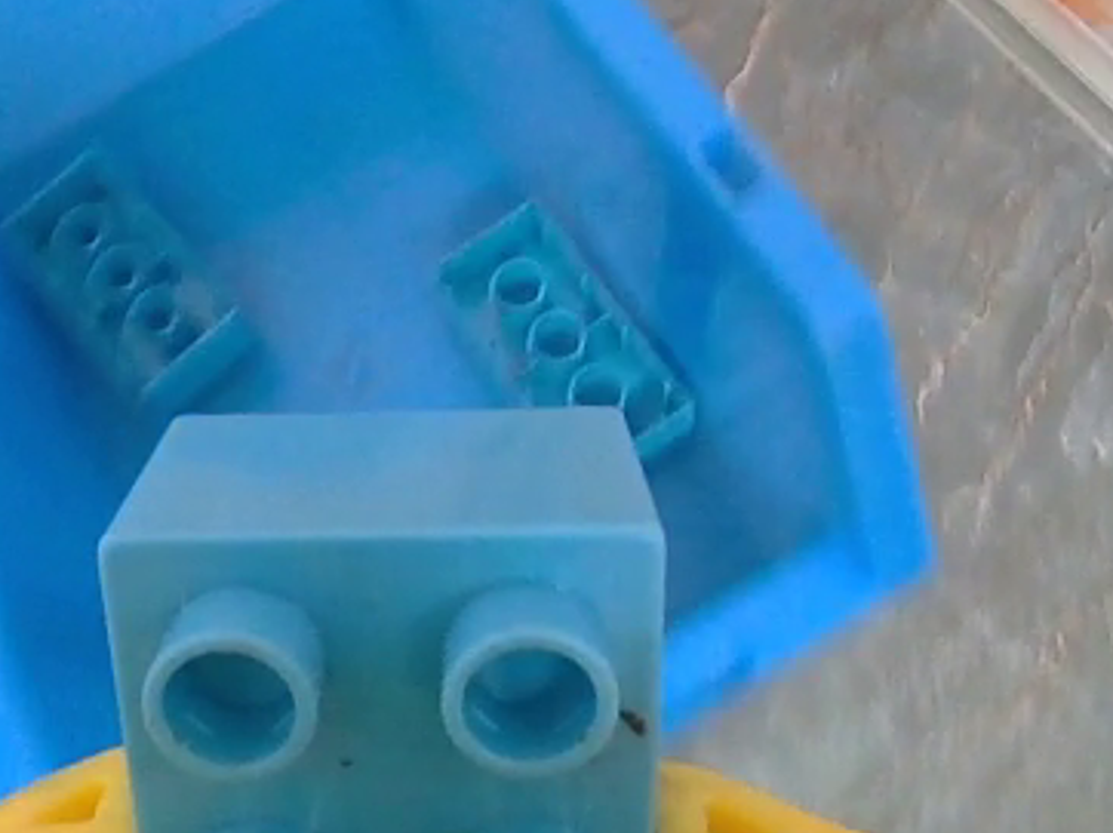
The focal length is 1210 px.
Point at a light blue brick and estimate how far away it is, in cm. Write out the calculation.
Position in the image: (382, 573)
Edge pixels: (130, 766), (659, 766)
Size in pixels = 659 - 130 = 529 px
Physical size: about 3.1 cm
Distance from the camera = focal length * physical size / size in pixels = 1210 * 3.1 / 529 = 7.1 cm
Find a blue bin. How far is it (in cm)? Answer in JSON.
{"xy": [797, 358], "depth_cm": 19.4}
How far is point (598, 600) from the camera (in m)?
0.067
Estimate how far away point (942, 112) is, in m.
0.308
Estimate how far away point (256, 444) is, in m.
0.079
